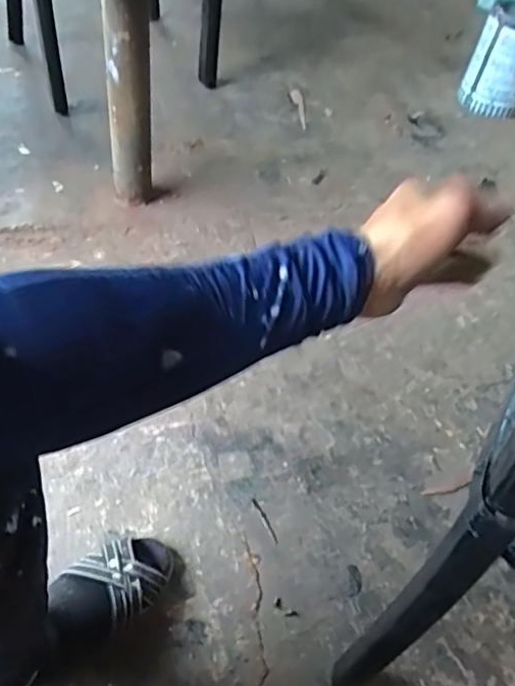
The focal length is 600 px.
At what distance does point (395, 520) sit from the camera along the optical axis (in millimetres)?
810

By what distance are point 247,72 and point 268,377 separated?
0.94 meters

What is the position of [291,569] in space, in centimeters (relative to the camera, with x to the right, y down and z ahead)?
(4.2, 28.8, 74.5)

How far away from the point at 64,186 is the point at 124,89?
271 millimetres

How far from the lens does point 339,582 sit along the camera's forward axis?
739mm

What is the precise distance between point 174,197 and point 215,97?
348 mm

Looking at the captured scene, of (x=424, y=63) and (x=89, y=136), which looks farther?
(x=424, y=63)

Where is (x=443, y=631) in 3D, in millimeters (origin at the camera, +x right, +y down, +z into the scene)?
(223, 349, 714)

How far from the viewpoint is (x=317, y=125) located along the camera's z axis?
1.45 metres

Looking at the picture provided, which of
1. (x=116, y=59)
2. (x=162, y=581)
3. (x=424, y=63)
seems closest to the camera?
(x=162, y=581)

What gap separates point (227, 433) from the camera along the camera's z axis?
86.8cm

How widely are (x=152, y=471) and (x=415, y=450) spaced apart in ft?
1.26

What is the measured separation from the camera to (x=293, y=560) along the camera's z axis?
753 mm

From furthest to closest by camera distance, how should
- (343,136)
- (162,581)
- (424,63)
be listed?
(424,63) > (343,136) > (162,581)

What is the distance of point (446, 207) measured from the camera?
398 millimetres

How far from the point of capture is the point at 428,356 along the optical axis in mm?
1016

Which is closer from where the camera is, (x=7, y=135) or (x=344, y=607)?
(x=344, y=607)

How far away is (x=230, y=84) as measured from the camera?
148.6 centimetres

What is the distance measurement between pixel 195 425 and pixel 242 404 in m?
0.08

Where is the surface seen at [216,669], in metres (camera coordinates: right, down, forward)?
(-0.046, 0.375, 0.656)

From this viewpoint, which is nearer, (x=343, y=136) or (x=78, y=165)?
(x=78, y=165)

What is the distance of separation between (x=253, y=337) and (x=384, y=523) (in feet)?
1.78

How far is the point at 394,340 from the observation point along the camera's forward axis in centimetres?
103.4
